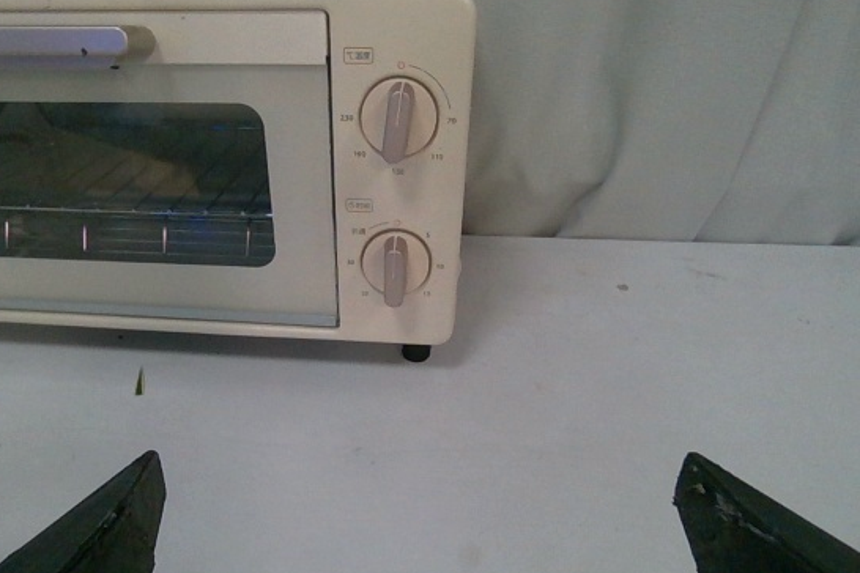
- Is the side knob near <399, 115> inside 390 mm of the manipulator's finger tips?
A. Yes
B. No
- A. Yes
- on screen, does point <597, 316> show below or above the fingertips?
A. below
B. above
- B. above
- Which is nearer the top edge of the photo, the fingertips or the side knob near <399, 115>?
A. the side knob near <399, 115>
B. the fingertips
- A. the side knob near <399, 115>
